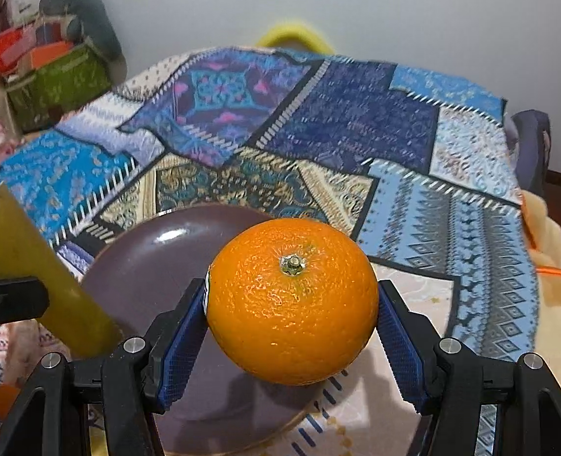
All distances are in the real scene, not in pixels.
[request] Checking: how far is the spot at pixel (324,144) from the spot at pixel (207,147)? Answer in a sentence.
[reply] The spot at pixel (324,144) and the spot at pixel (207,147) are 14.1 centimetres apart.
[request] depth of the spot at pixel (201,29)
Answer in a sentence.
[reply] Looking through the camera, the spot at pixel (201,29) is about 108.7 centimetres away.
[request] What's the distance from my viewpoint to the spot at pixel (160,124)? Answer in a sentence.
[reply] From the lens, the spot at pixel (160,124) is about 34.2 centimetres away.
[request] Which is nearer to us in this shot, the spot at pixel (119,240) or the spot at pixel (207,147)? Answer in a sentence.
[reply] Of the spot at pixel (119,240) and the spot at pixel (207,147), the shallower in depth is the spot at pixel (119,240).
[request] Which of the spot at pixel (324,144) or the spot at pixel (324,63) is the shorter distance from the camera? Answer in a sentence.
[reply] Between the spot at pixel (324,144) and the spot at pixel (324,63), the one closer to the camera is the spot at pixel (324,144).
